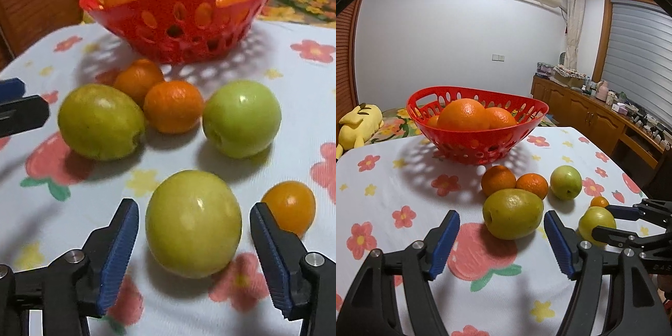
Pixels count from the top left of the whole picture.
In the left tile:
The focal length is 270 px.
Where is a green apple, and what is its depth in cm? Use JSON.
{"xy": [241, 117], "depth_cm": 15.7}
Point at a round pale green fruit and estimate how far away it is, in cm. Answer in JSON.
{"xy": [193, 230], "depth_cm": 10.7}
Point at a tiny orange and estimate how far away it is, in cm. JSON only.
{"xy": [289, 207], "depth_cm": 12.9}
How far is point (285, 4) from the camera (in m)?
1.06
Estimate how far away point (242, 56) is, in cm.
28.6
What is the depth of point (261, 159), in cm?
18.6
